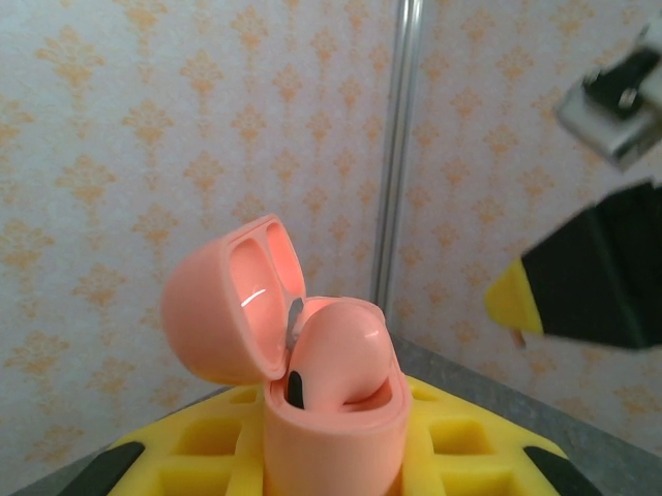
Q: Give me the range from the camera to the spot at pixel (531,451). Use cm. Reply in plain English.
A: From the look of it, the spot at pixel (531,451) is 6.0cm from the camera.
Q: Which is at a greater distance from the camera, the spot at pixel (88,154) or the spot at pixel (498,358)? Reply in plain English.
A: From the camera's viewpoint, the farther of the spot at pixel (88,154) and the spot at pixel (498,358) is the spot at pixel (498,358).
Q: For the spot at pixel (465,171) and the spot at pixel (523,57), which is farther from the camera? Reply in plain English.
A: Comparing the spot at pixel (465,171) with the spot at pixel (523,57), the object at greater depth is the spot at pixel (465,171).
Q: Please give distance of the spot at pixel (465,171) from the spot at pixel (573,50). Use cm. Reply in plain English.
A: The estimated distance from the spot at pixel (573,50) to the spot at pixel (465,171) is 23.7cm.
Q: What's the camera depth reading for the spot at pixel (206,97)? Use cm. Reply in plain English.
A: Relative to the camera, the spot at pixel (206,97) sits at a depth of 51.1cm.
